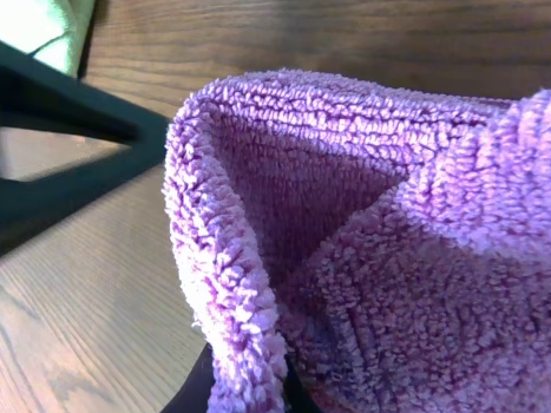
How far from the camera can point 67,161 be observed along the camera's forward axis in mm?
348

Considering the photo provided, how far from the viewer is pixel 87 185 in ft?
0.361

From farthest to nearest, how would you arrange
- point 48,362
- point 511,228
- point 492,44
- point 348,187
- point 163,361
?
point 48,362 > point 163,361 > point 492,44 > point 348,187 > point 511,228

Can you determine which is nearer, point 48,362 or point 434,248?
point 434,248

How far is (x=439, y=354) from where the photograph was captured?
106 millimetres

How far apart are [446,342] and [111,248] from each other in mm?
254

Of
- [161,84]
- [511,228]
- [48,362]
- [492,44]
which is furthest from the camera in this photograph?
[48,362]

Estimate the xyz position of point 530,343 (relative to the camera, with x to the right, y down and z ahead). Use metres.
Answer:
(0.062, 0.034, 0.099)

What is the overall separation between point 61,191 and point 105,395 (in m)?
0.237

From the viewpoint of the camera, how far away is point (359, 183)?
0.118 m

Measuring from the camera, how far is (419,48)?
16.5cm

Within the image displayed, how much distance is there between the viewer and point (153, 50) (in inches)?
11.05

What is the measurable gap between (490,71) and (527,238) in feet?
0.266

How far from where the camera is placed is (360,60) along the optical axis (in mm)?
180

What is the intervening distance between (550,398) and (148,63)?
11.49 inches

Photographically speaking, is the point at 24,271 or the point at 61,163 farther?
the point at 24,271

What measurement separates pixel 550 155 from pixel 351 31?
0.121 m

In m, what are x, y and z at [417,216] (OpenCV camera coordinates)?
(0.037, 0.003, 0.105)

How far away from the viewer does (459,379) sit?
10.4cm

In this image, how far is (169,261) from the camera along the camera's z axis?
246mm

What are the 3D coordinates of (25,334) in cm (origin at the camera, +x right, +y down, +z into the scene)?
(-25.9, 13.3, 37.3)

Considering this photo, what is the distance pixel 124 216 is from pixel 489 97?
24.1 cm

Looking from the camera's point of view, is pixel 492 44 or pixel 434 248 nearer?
pixel 434 248
